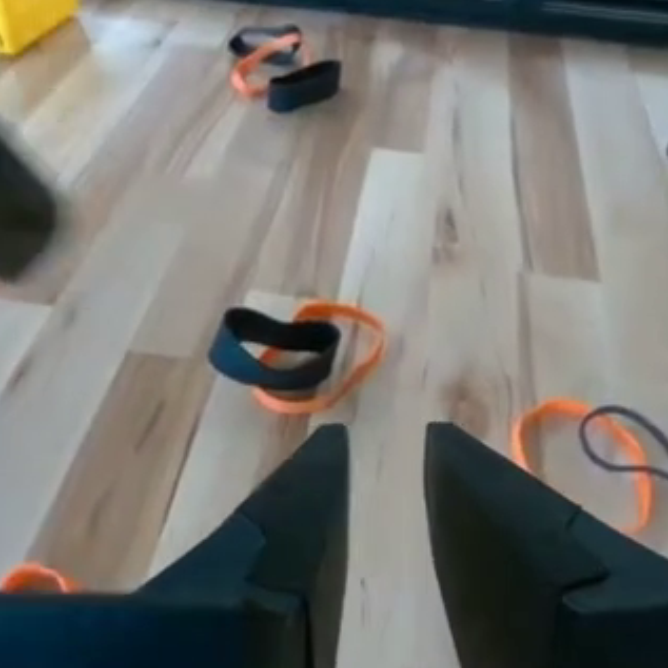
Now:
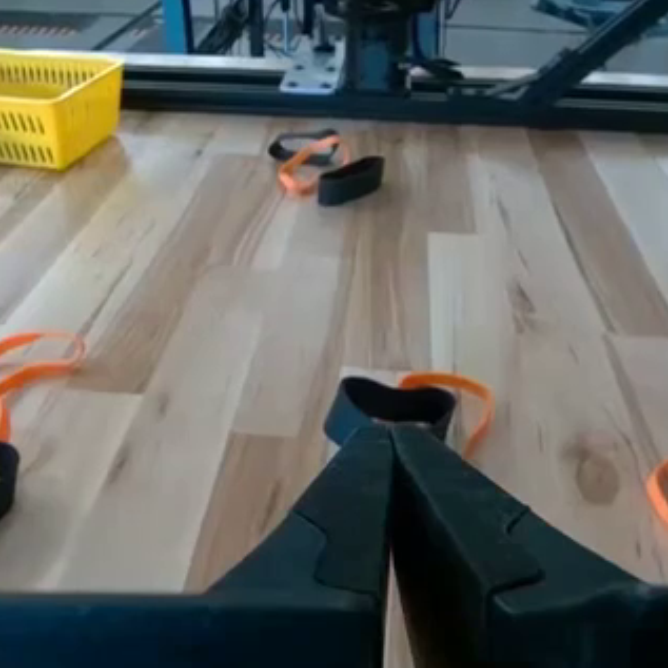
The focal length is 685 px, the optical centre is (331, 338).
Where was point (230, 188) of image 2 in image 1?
[182, 85]
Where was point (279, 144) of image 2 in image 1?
[240, 38]
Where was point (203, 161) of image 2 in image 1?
[160, 52]
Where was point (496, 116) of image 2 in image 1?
[475, 18]
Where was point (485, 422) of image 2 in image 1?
[375, 354]
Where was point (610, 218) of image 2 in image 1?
[565, 142]
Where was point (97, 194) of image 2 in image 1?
[46, 85]
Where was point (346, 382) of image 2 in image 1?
[232, 313]
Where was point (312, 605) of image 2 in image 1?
on the gripper
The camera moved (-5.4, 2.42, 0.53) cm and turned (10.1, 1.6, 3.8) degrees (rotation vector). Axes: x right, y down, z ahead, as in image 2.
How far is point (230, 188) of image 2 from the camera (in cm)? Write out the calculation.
Match in image 1: (182, 85)
Lens distortion: small
With the camera's turn undone = (182, 85) rotated by (-10.1, -1.6, -3.8) degrees = (157, 224)
Shift in x = 157 - 230 = -73 px
Pixels from centre = 157 - 331 = -174 px
Depth = (focal length * move right - pixels from centre * move ahead) / shift = (685 * (-5.4) - (-174) * 0.53) / (-73) = (-3699 - (-92.22)) / (-73) = -3606.78 / (-73) = 49.4 cm
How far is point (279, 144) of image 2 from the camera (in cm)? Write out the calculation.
Match in image 1: (240, 38)
Lens distortion: small
With the camera's turn undone = (240, 38) rotated by (-10.1, -1.6, -3.8) degrees = (211, 179)
Shift in x = 211 - 279 = -68 px
Pixels from centre = 211 - 331 = -120 px
Depth = (focal length * move right - pixels from centre * move ahead) / shift = (685 * (-5.4) - (-120) * 0.53) / (-68) = (-3699 - (-63.6)) / (-68) = -3635.4 / (-68) = 53.5 cm
